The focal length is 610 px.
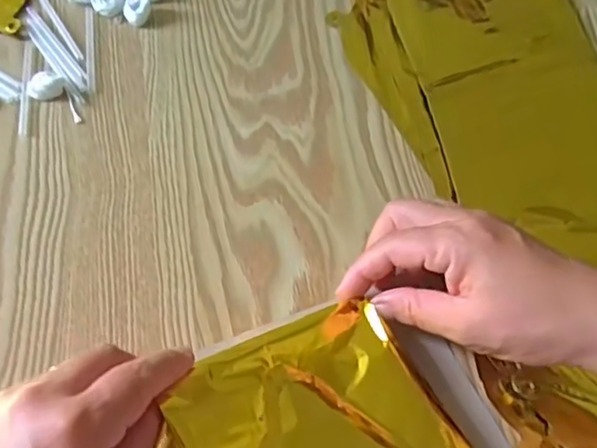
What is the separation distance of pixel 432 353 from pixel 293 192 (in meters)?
0.127

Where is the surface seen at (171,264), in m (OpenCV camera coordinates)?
(-0.076, 0.024, 0.354)

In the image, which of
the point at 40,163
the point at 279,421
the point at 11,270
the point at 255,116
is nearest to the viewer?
the point at 279,421

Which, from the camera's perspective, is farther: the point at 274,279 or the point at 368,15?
the point at 368,15

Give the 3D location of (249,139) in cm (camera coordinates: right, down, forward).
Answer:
(-3.4, -5.7, 41.1)

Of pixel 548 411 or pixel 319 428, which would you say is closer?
pixel 319 428

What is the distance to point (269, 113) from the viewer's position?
1.394 feet

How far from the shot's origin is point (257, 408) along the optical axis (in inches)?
11.69

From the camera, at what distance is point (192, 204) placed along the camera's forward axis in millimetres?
377

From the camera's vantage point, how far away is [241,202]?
0.383 m

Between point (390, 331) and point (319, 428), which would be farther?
point (390, 331)

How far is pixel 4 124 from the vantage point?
1.251 ft

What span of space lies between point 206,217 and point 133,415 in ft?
0.523

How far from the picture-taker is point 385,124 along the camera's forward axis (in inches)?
17.23

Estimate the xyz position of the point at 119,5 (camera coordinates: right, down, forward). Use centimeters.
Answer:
(-13.4, -16.4, 44.4)

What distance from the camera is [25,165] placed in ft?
1.211

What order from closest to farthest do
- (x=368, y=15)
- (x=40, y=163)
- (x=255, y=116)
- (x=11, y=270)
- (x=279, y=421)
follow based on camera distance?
(x=279, y=421), (x=11, y=270), (x=40, y=163), (x=255, y=116), (x=368, y=15)

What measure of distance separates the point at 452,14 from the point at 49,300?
14.58 inches

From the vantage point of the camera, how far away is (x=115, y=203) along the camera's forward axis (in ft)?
1.205

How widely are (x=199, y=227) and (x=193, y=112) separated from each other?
92 mm

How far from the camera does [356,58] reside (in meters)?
0.467

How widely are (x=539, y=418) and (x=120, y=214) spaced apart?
0.855 feet

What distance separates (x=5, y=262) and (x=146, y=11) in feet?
0.723
